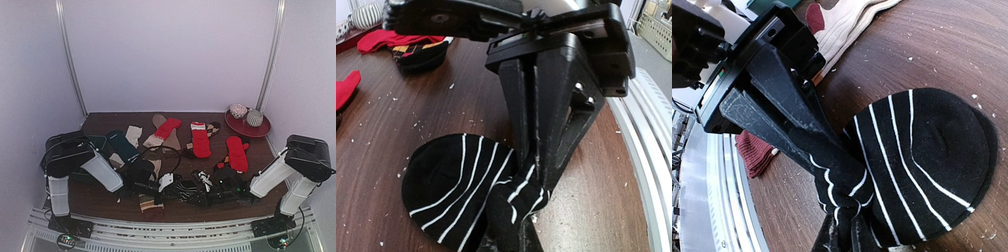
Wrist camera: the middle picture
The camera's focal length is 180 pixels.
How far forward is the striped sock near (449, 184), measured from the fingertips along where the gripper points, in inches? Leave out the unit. 0.8
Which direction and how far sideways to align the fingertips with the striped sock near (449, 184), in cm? 4.1 left
